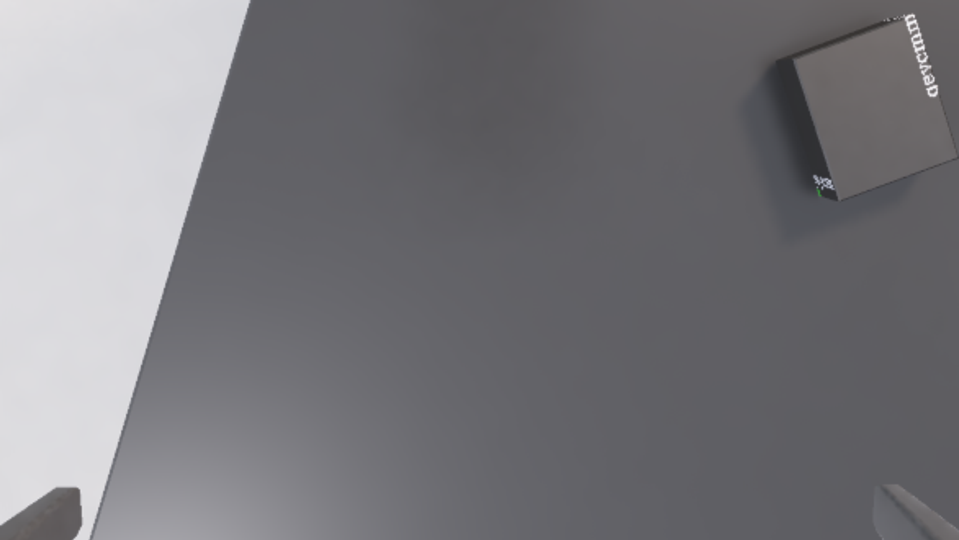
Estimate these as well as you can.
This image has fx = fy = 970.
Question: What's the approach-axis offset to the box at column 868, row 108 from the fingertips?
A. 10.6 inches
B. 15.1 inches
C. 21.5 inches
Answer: A

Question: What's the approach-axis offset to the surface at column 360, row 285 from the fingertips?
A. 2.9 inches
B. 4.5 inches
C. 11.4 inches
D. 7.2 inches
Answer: C

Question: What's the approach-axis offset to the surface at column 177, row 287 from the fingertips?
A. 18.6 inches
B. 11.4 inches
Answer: B

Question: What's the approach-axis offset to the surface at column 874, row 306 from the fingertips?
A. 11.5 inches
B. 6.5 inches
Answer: A

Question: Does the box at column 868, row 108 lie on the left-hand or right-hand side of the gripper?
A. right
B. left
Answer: A

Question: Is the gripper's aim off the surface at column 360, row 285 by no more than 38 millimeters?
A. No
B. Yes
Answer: A

